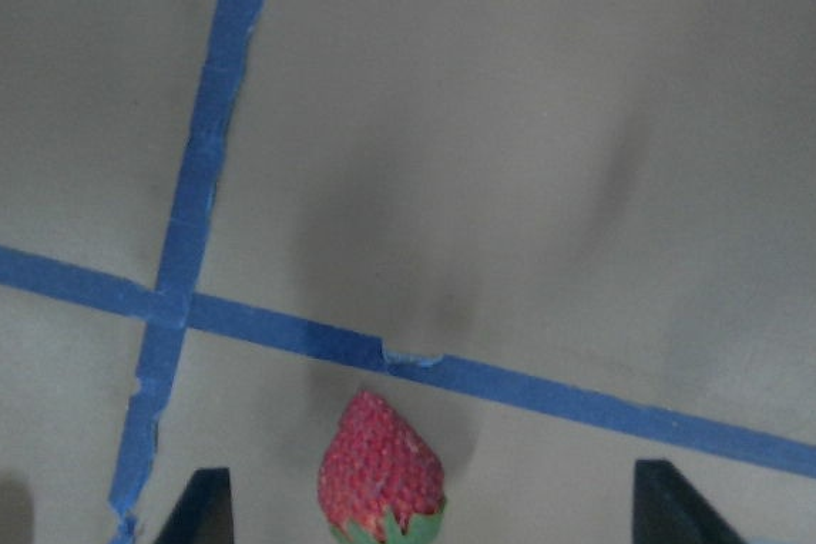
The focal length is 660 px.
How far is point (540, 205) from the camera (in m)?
0.163
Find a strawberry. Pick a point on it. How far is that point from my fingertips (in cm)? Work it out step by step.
Where the fingertips would meet: at (428, 479), depth ~ 16.0 cm
Strawberry: at (380, 473), depth ~ 15.3 cm
Forward = object depth - fingertip depth = 15.3 - 16.0 = -0.7 cm
Right of the fingertips ~ -1.2 cm
Down from the fingertips ~ -0.4 cm
Distance = sqrt(forward**2 + right**2 + down**2) = sqrt((-0.7)**2 + (-1.2)**2 + (-0.4)**2) = 1.4 cm
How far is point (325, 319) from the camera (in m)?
0.168
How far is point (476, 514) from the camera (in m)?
0.186
